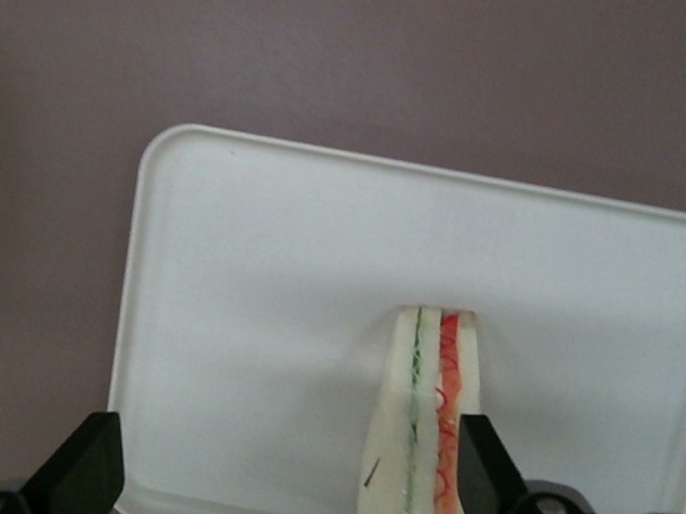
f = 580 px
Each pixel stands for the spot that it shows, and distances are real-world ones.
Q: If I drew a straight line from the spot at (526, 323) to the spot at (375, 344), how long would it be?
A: 96 mm.
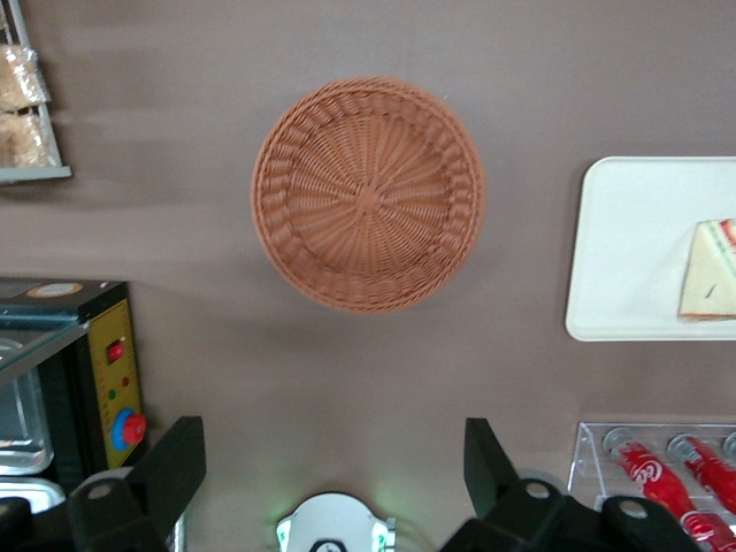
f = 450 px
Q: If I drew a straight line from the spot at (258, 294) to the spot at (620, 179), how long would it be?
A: 531 mm.
